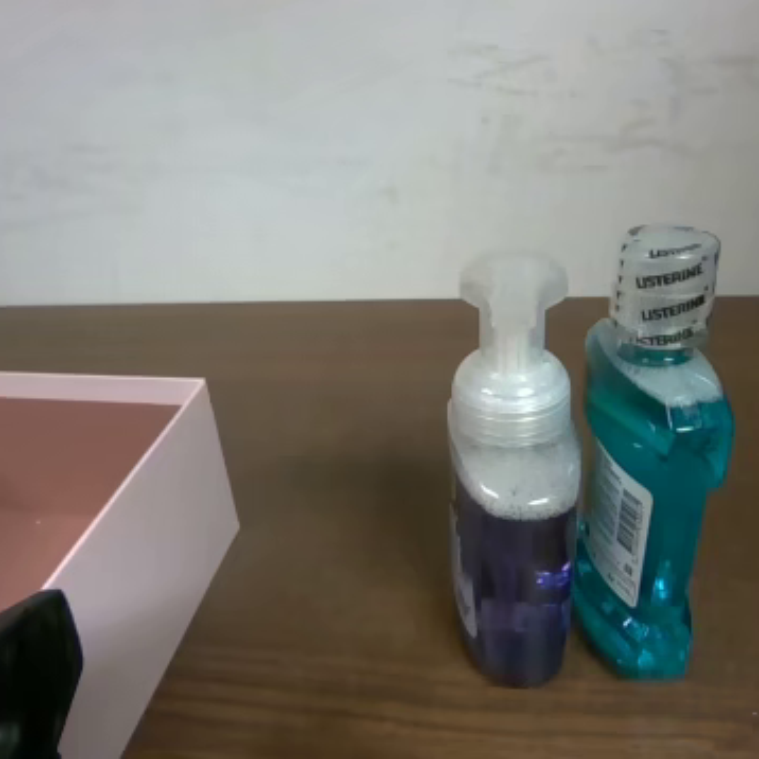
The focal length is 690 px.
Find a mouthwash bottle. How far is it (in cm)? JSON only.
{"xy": [660, 418], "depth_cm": 21.6}
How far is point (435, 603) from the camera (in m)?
0.320
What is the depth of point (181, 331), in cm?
60.0
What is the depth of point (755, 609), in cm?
30.6
